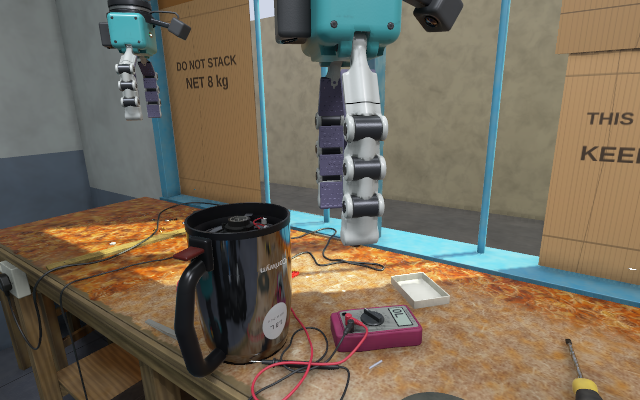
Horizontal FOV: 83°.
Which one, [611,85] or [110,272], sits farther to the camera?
[110,272]

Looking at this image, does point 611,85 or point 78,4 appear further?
point 78,4

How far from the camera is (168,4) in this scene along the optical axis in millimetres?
1283

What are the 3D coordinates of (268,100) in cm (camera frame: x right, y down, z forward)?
(-70.9, -137.0, 500.6)

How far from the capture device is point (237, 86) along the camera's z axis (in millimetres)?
1181

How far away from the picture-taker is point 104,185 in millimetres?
1864

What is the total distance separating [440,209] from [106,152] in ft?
10.232

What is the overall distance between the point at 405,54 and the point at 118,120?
305.0 cm

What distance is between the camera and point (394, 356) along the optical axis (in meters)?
0.534

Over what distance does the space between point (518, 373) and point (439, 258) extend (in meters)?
0.358

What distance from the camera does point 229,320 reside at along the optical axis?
0.493 metres

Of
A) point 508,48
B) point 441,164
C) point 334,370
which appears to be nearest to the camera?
point 334,370

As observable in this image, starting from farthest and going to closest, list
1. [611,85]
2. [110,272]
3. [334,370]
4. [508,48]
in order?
[508,48] > [110,272] > [611,85] > [334,370]

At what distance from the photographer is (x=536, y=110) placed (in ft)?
10.693

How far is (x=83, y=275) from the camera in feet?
2.665

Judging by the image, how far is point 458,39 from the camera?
3491mm

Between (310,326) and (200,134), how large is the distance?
0.960 m

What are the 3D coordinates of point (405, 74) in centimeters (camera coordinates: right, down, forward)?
(90.7, -133.1, 385.5)

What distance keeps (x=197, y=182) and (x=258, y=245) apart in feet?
3.379

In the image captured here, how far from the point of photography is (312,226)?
42.31 inches

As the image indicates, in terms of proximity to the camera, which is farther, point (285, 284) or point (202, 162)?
point (202, 162)

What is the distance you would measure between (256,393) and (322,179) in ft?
1.032

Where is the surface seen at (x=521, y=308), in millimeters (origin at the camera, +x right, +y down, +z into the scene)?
(360, 194, 649)
